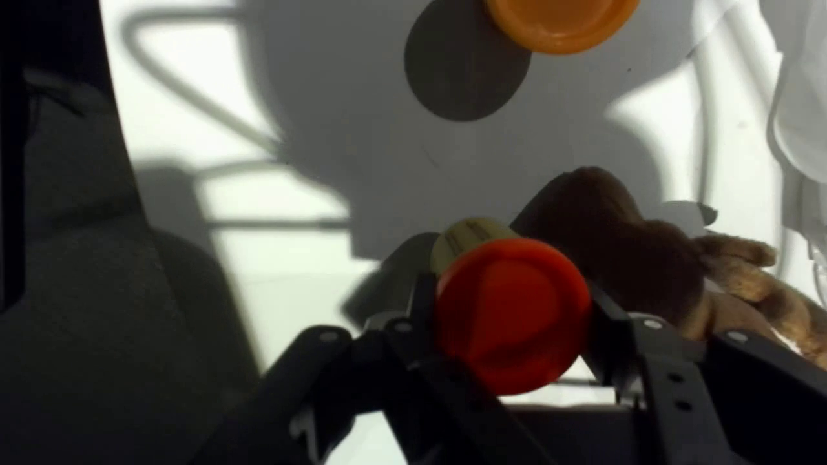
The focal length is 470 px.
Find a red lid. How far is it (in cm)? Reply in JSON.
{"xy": [512, 309], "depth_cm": 14.6}
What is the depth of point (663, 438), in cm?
7.7
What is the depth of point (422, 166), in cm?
21.8
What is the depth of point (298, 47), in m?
0.196
